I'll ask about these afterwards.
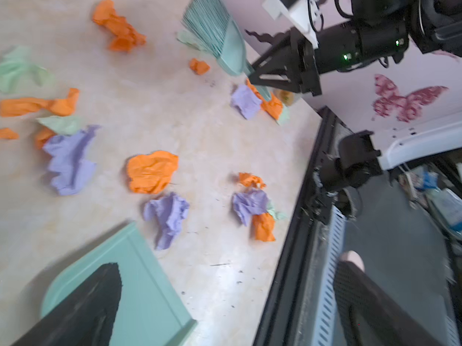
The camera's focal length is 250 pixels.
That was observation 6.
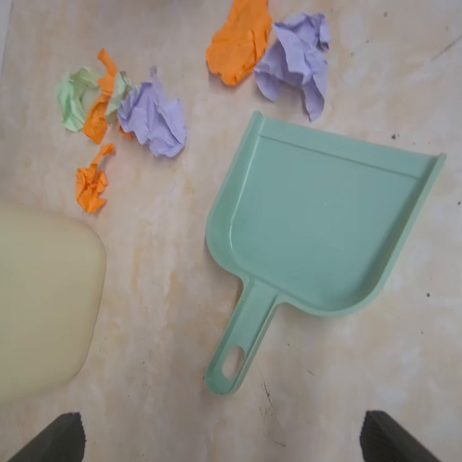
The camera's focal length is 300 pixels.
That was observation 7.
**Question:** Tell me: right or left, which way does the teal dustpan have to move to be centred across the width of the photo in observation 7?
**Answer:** left

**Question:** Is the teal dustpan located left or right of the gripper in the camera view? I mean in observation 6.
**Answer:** left

